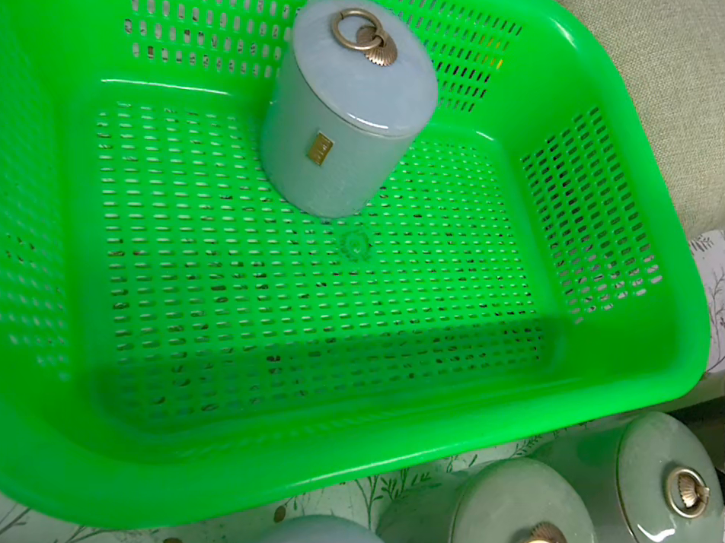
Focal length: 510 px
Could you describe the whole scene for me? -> A bright green plastic basket with slotted sides and base fills most of the view, and a pale bluish-grey canister with a metal ring on its lid stands inside it. More pale lidded canisters are at the bottom edge, outside the basket. Underneath is a light cloth with a plant pattern, and a beige woven fabric surface is visible at the top right.
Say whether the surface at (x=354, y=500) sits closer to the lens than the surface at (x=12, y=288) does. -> no
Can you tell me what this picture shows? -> A bright green perforated plastic basket holds a pale grey lidded canister, with more lidded canisters outside it.
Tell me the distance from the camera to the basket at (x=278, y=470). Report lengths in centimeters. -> 16.6 centimeters
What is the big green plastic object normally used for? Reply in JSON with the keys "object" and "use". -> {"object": "green plastic basket", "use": "holding, carrying or draining items"}
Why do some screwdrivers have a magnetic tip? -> The magnetic tip holds steel screws in place so they don't fall off while you position them.
